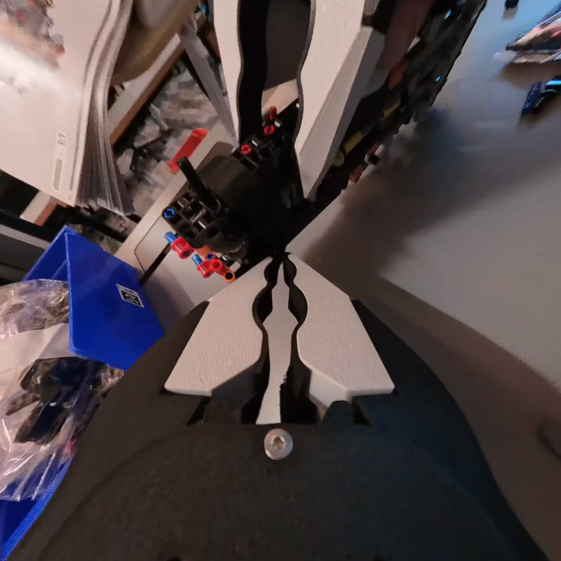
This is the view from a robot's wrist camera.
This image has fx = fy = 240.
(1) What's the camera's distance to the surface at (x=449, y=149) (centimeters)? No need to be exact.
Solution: 19
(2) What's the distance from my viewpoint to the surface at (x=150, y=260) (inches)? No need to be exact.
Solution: 15
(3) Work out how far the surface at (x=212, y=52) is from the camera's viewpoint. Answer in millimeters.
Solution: 1609
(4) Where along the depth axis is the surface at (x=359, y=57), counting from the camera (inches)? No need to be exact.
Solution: 3
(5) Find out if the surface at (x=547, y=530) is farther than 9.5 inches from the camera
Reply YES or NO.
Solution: NO
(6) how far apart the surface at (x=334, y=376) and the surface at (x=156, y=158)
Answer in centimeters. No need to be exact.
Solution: 391
